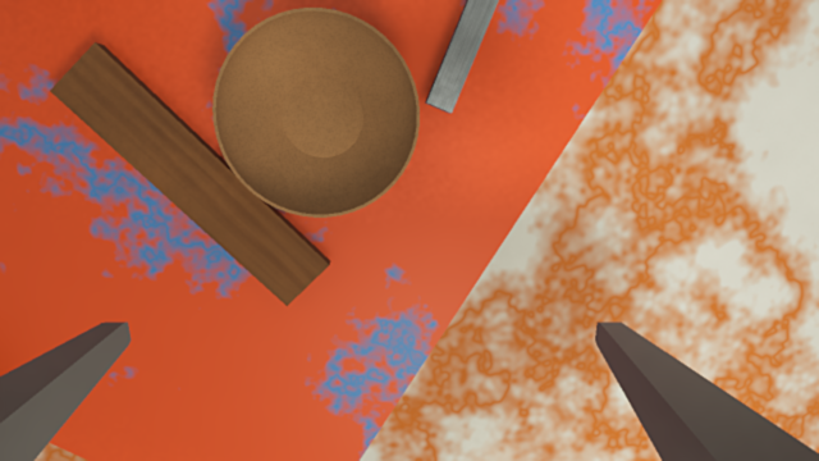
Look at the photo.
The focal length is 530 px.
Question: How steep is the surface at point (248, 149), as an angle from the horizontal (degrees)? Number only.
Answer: 47

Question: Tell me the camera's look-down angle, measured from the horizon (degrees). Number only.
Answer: 77

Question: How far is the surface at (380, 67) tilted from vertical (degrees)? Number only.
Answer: 44

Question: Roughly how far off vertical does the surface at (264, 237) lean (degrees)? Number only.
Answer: 90

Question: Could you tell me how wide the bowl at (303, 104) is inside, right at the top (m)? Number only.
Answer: 0.10

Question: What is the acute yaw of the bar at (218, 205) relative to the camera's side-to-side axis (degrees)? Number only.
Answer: 46

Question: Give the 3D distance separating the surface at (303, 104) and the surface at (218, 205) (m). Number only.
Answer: 0.07

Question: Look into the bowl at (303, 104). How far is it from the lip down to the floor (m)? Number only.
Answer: 0.03

